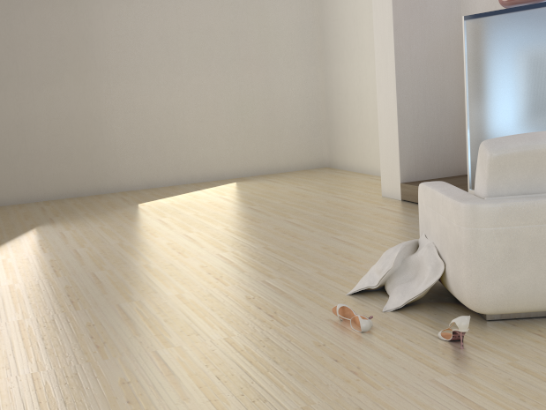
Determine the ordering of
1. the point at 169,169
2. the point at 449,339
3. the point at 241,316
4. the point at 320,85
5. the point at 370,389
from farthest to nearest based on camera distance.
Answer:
1. the point at 320,85
2. the point at 169,169
3. the point at 241,316
4. the point at 449,339
5. the point at 370,389

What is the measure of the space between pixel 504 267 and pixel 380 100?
402 centimetres

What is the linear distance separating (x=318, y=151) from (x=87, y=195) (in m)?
3.05

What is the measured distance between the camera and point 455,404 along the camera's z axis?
2.86 meters

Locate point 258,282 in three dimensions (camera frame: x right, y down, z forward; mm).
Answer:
(-87, 466, 4703)

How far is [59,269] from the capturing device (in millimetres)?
5399

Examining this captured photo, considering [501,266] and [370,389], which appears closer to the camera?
[370,389]

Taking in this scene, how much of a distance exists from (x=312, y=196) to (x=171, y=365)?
4.70 metres

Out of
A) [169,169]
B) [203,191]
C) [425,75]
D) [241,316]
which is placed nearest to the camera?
[241,316]

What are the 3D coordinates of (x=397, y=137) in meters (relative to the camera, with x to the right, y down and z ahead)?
(1.13, -0.61, 7.22)

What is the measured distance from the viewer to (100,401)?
3.04 m

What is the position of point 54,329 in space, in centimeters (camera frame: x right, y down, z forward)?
(-114, 65, 402)

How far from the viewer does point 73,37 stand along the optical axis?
29.2 feet

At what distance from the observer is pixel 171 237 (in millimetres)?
6277

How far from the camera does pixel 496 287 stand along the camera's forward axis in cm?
361

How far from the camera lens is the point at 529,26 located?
18.0 feet

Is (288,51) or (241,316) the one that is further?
(288,51)

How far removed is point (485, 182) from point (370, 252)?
5.65 ft

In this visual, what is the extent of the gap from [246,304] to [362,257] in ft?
3.94

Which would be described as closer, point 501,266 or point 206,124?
point 501,266

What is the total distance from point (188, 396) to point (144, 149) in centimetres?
661

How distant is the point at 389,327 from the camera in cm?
374

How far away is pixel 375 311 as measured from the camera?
3.99 meters
